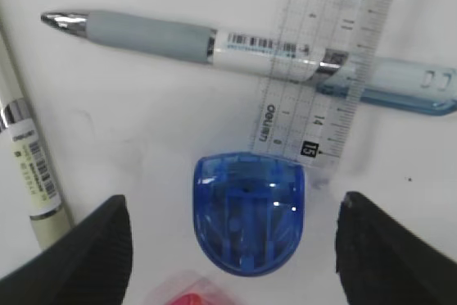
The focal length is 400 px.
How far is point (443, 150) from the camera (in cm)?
13.7
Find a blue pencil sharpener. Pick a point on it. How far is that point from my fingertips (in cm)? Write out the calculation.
Where the fingertips would meet: at (231, 204), depth ≈ 12.1 cm
Blue pencil sharpener: at (250, 212), depth ≈ 13.2 cm
Ahead = object depth - fingertip depth = 13.2 - 12.1 = 1.1 cm
Right of the fingertips ≈ 0.6 cm
Down from the fingertips ≈ 0.5 cm
Total distance = sqrt(ahead^2 + right^2 + down^2) = sqrt(1.1^2 + 0.6^2 + 0.5^2) = 1.3 cm
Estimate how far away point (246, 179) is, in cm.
13.0
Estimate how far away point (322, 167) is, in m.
0.13
